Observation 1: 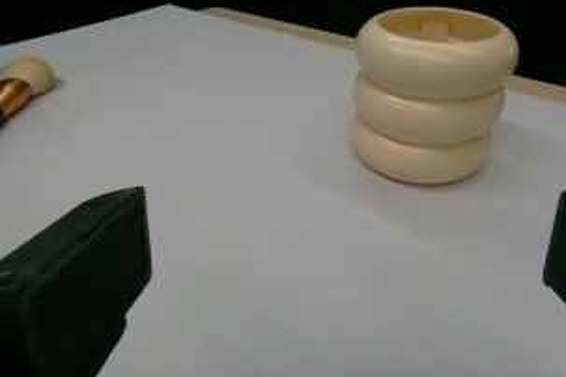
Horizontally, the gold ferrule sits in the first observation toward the left.
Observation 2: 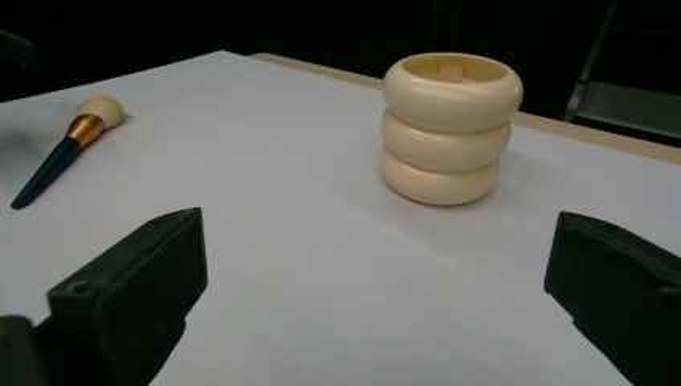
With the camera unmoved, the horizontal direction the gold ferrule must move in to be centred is right.
